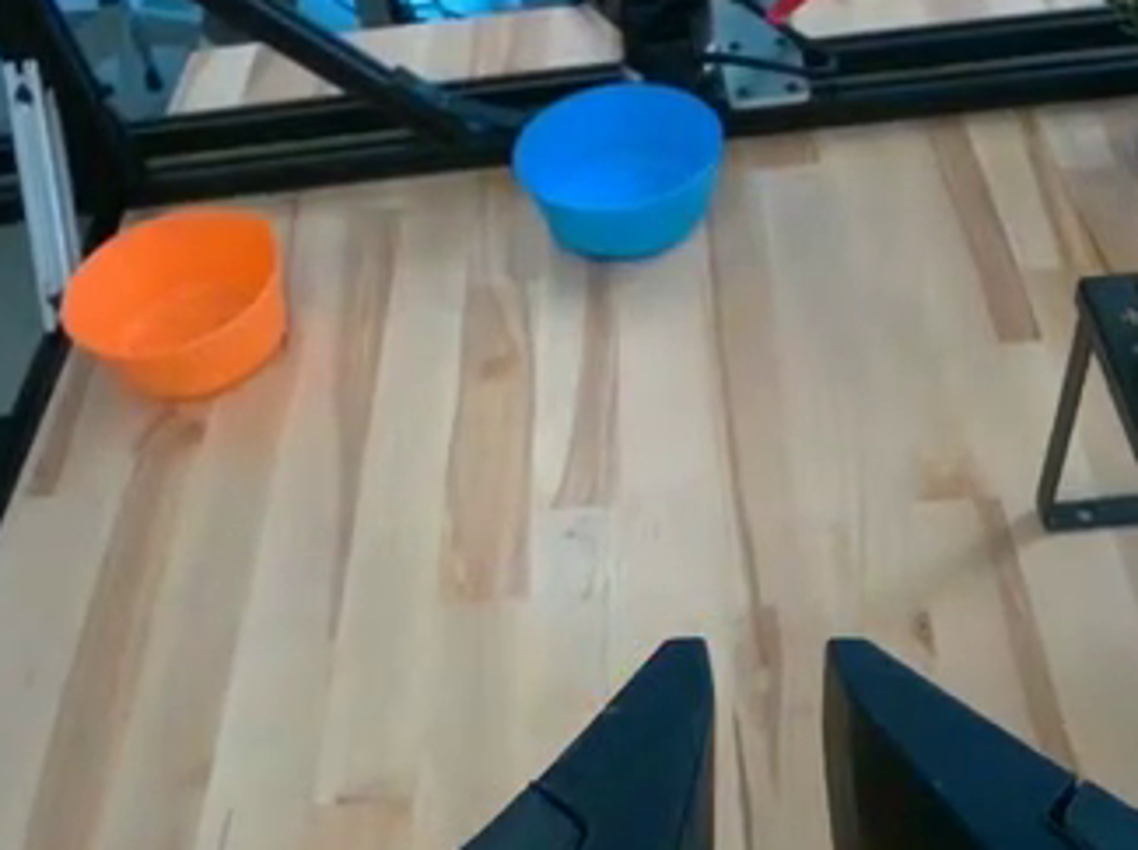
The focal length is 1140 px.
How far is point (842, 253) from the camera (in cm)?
63.8
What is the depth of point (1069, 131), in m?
0.686
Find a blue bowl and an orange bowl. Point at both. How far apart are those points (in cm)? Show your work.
Blue bowl: pixel (614, 159), depth ~ 68.7 cm
Orange bowl: pixel (173, 309), depth ~ 64.4 cm
Gap across the image ~ 26.6 cm
Depth gap = 68.7 - 64.4 = 4.3 cm
Total distance = sqrt(gap across the image**2 + depth gap**2) = sqrt(26.6**2 + 4.3**2) = 26.9 cm
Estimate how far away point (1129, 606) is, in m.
0.484
